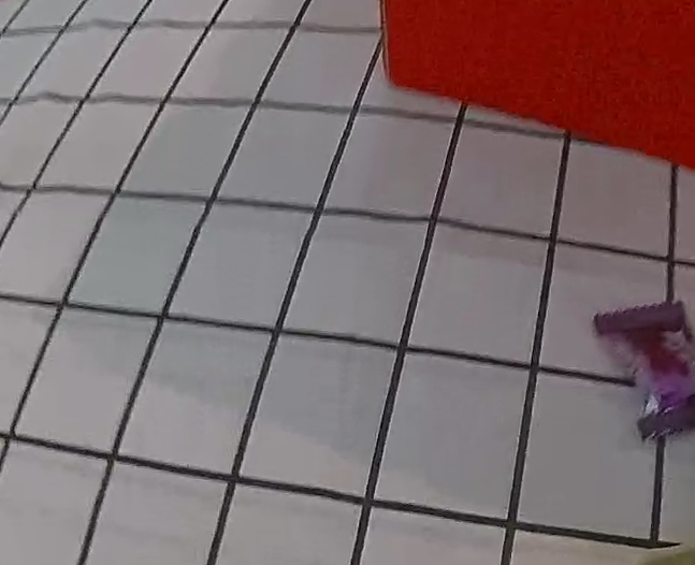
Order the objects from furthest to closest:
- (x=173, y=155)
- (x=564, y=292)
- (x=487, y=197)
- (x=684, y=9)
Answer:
1. (x=173, y=155)
2. (x=487, y=197)
3. (x=564, y=292)
4. (x=684, y=9)

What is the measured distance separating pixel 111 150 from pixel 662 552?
23.1 centimetres

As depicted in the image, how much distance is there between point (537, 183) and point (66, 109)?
0.188 meters

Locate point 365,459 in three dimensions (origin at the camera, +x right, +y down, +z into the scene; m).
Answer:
(0.004, 0.047, 0.210)

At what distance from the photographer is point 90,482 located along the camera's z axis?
0.216m

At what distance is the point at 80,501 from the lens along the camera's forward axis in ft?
0.700

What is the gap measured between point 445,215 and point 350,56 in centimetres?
8.9

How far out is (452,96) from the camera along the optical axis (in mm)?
282

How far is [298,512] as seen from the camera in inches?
8.03

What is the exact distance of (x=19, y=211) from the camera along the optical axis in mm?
280

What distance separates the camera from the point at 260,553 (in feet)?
0.652

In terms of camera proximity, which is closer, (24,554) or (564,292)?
(24,554)

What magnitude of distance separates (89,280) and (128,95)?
8.9 centimetres

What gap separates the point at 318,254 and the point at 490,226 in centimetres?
5.4

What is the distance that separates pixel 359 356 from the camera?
0.751ft

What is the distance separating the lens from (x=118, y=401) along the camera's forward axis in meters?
0.230

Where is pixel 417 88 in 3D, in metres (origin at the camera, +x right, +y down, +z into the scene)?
(0.023, -0.071, 0.286)

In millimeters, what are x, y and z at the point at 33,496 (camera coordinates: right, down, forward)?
(-93, 57, 216)

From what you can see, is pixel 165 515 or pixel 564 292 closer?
pixel 165 515

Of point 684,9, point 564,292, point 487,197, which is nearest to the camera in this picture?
point 684,9

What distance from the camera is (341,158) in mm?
273

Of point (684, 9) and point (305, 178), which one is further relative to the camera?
point (305, 178)

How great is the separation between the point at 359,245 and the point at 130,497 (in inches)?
4.02
